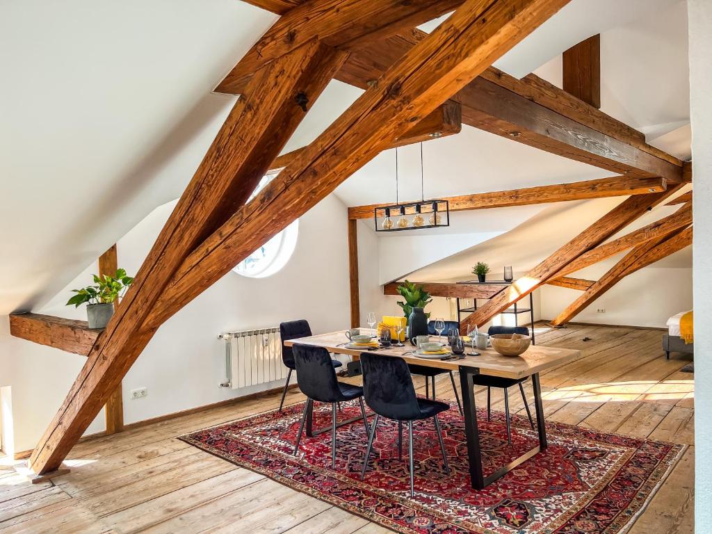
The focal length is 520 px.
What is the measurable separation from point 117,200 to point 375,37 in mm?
1712

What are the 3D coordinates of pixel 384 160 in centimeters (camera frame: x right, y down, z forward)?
(28, -105, 512)

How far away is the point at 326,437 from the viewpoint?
13.1 feet

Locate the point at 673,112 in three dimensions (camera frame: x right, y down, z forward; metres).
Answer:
(2.48, -1.21, 4.05)

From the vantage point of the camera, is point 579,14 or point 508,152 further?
point 508,152

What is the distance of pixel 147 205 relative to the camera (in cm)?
311

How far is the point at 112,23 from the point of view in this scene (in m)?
1.58

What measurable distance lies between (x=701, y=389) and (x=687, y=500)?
2.27 meters

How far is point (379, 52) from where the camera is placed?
203 cm

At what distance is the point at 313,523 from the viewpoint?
275cm

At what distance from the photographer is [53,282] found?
345 centimetres

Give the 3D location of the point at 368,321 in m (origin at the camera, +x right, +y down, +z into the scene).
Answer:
(0.11, 0.45, 4.25)

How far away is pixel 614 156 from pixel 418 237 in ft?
9.70

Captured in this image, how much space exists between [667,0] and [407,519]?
10.2 feet

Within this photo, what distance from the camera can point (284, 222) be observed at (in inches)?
84.3

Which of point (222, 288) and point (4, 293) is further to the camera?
point (222, 288)

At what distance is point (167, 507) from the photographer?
2979mm

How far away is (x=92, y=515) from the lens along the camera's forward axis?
115 inches

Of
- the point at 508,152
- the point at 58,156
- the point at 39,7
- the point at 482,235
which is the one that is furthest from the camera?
the point at 482,235

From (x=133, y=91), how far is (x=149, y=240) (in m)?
2.82

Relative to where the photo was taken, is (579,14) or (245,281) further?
(245,281)

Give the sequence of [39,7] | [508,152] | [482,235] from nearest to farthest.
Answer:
[39,7]
[508,152]
[482,235]

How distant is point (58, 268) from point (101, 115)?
165 centimetres
